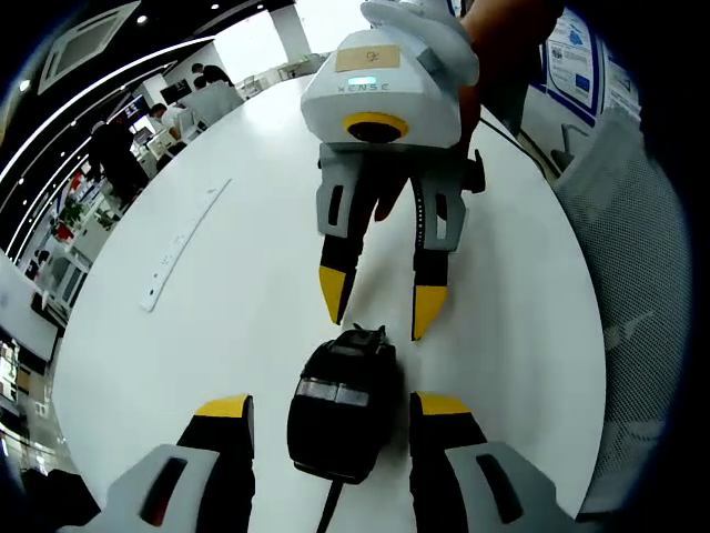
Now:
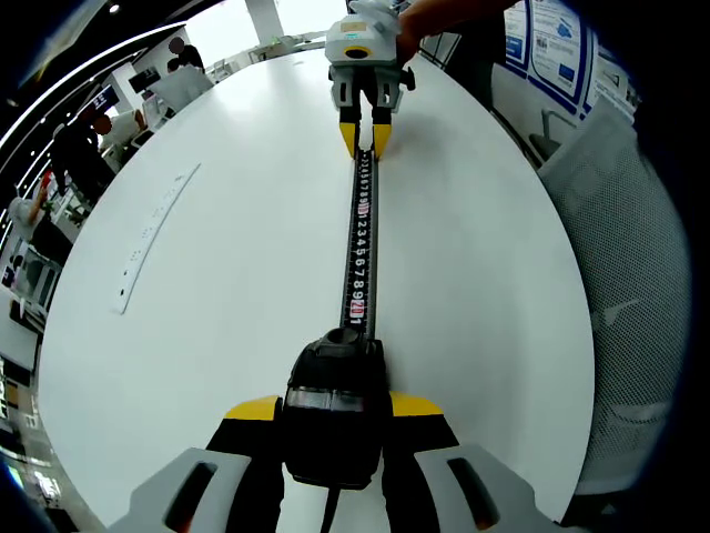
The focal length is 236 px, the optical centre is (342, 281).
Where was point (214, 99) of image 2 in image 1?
[244, 116]
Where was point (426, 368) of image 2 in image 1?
[438, 375]
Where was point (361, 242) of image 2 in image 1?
moved
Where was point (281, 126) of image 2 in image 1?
[309, 145]
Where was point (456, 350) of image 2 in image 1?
[468, 359]
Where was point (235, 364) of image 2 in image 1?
[256, 364]
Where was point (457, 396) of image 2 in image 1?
[467, 405]
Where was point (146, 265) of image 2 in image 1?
[177, 270]
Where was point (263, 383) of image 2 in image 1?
[281, 383]
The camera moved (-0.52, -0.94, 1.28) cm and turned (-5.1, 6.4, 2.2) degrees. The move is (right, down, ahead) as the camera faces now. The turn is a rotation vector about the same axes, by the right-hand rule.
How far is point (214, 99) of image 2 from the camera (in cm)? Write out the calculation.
In image 1: (244, 116)
Lens distortion: too large to triangulate
Depth by eye ~ 67.6 cm
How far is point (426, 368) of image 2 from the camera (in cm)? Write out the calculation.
In image 1: (438, 375)
Lens distortion: too large to triangulate
Depth by eye ~ 15.7 cm
